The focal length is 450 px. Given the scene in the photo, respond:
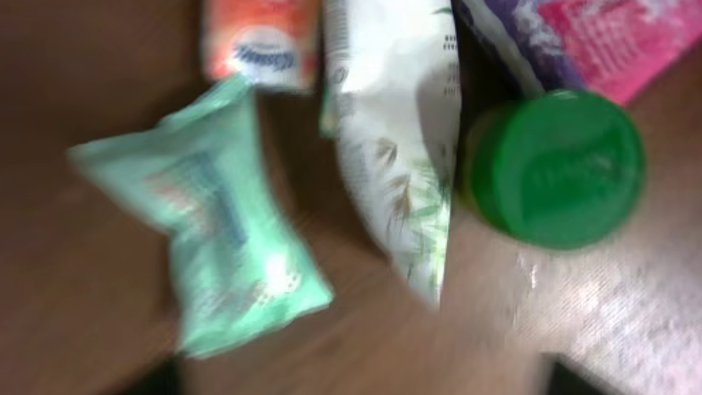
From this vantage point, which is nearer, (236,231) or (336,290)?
(236,231)

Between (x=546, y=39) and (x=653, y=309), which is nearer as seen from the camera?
(x=546, y=39)

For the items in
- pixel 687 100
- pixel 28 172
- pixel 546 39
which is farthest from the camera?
pixel 687 100

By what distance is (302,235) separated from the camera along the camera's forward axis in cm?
25.8

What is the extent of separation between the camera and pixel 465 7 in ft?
0.718

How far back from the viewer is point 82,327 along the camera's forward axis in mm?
252

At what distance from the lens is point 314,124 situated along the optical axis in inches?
9.98

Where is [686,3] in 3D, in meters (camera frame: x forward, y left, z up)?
(0.215, -0.163, 0.094)

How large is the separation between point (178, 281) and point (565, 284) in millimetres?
229

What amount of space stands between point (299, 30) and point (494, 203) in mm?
124

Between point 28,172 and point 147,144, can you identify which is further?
point 28,172

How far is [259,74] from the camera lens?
228 millimetres

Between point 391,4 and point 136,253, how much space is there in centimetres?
19.0

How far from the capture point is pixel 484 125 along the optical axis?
8.27 inches

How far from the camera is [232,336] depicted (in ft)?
0.753

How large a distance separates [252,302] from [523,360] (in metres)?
0.174

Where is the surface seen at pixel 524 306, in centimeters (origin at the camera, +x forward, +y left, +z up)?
(27.3, -10.8, -6.8)

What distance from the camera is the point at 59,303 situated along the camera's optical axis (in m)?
0.250

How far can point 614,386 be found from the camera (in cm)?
28.3

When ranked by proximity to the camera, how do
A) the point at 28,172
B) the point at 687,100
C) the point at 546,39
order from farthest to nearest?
1. the point at 687,100
2. the point at 28,172
3. the point at 546,39

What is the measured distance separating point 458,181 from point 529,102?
0.057 meters

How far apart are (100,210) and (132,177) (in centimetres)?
5.4

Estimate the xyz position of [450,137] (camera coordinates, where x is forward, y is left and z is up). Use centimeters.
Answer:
(21.3, -4.7, 2.8)
